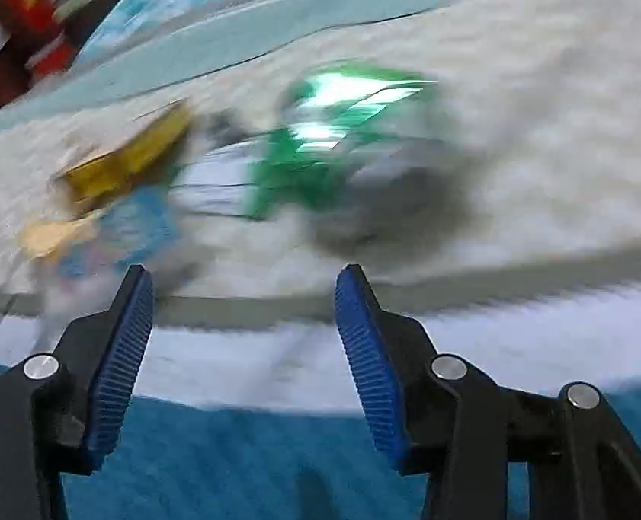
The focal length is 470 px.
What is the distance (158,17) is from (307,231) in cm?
52.6

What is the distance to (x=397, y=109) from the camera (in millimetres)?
206

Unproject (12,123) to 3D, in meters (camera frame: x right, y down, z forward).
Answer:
(-0.442, -0.183, 0.553)

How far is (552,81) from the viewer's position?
24.3cm

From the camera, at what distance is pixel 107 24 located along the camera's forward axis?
0.71m

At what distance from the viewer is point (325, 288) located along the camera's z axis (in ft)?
0.74

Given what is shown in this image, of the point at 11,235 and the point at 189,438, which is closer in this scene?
the point at 189,438

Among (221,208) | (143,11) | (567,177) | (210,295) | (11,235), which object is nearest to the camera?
(567,177)

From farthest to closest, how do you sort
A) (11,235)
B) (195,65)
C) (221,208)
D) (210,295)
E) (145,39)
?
1. (145,39)
2. (195,65)
3. (11,235)
4. (221,208)
5. (210,295)

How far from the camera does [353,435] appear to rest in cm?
17.7

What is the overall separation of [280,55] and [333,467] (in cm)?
33.9

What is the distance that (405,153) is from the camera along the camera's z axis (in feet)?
0.60

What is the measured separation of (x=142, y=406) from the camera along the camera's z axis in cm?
21.5

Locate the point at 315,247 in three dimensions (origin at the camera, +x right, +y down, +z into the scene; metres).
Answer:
(-0.003, -0.006, 0.242)

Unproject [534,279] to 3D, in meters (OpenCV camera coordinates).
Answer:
(0.091, 0.012, 0.186)

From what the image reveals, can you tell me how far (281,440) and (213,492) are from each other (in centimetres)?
3.7

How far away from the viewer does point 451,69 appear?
287 mm

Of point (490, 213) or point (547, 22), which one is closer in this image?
point (490, 213)

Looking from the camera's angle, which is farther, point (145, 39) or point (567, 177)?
point (145, 39)

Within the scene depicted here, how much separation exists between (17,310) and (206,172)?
0.18 meters

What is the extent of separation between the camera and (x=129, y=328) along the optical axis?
9.6 cm

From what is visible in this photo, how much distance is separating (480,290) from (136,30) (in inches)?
23.72

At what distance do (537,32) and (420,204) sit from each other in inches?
7.30
